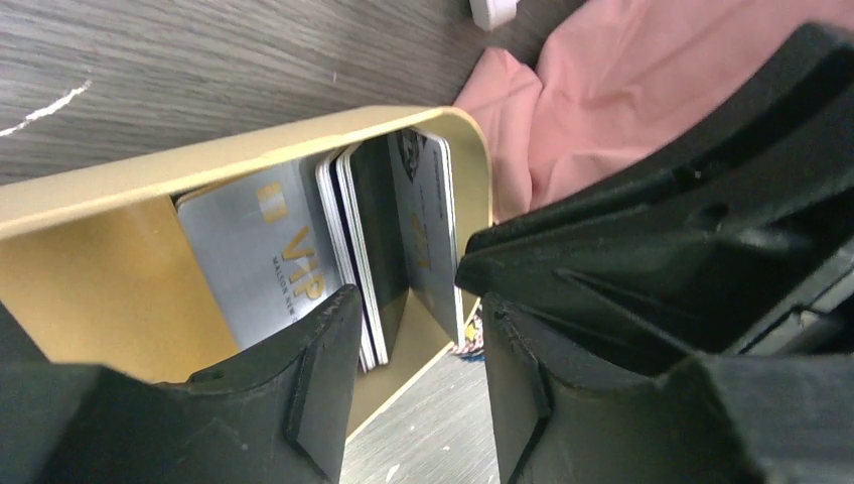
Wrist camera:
Measured sideways from the fingers, the position of the grey credit card at pixel (253, 219) is five centimetres to the left.
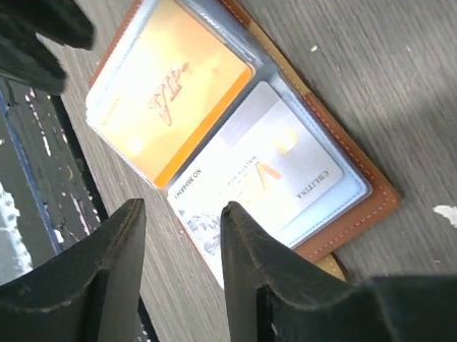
Measured sideways from the fingers, the position of the card holder at pixel (354, 204) is seven centimetres to the right.
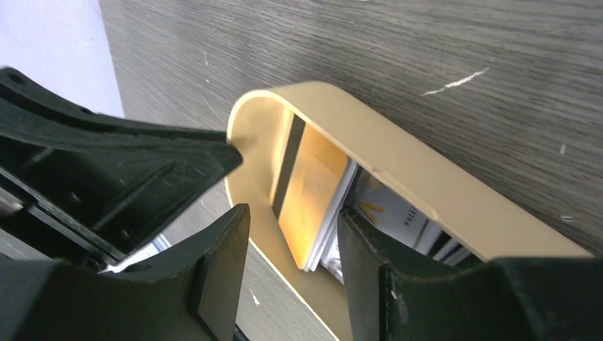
Measured sideways from the fingers, the position of the tan oval plastic tray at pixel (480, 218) is six centimetres to the right.
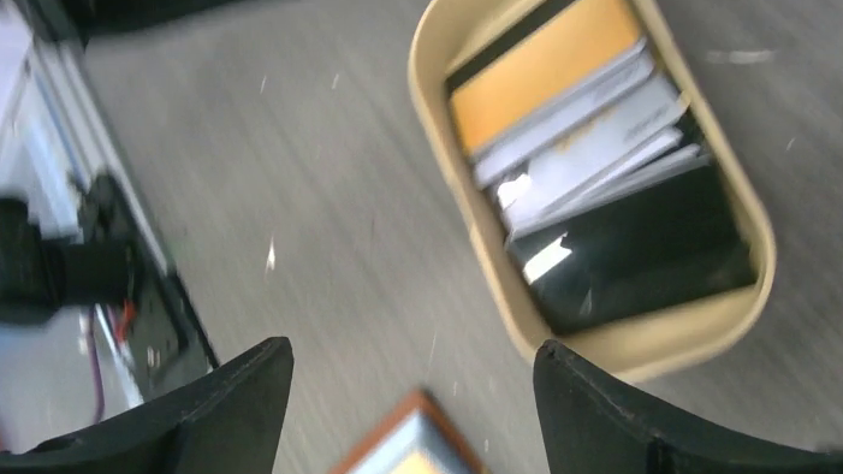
Measured sideways from the fingers, the position of the tan oval plastic tray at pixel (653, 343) is ten centimetres to the right.
